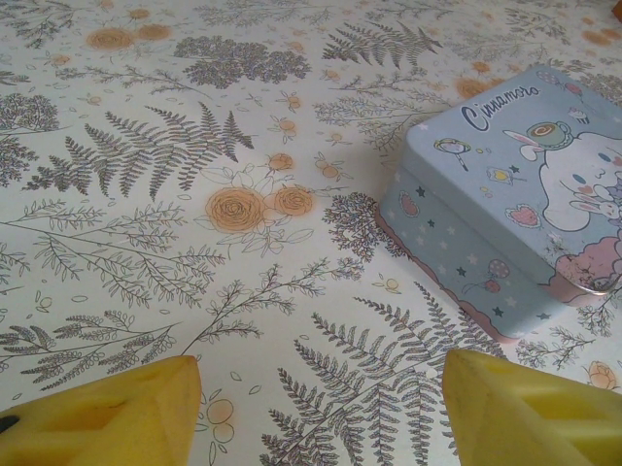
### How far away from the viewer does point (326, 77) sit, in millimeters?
371 millimeters

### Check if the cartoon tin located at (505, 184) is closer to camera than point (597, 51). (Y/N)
Y

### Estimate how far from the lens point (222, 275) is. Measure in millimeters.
231 millimeters

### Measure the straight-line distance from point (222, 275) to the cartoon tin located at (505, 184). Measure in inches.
6.7 inches

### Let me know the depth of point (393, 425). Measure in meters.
0.195 meters

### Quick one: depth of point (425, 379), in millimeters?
211 millimeters

